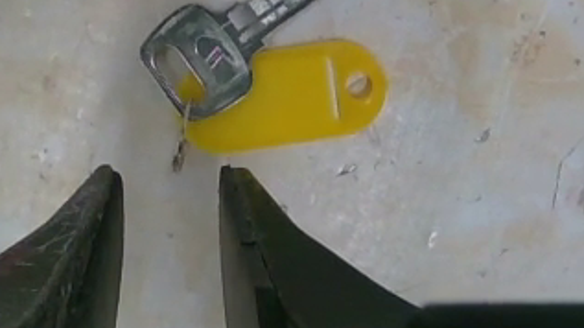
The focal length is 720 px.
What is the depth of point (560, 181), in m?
0.171
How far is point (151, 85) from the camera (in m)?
0.169
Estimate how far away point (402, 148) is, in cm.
17.0
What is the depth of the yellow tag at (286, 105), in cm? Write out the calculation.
Physical size ≈ 2.2 cm
Edges: (278, 49), (292, 142)
Size in pixels = sqrt((292 - 278)^2 + (142 - 49)^2) = 94 px
Distance = focal length * physical size / size in pixels = 720 * 2.2 / 94 = 16.9 cm
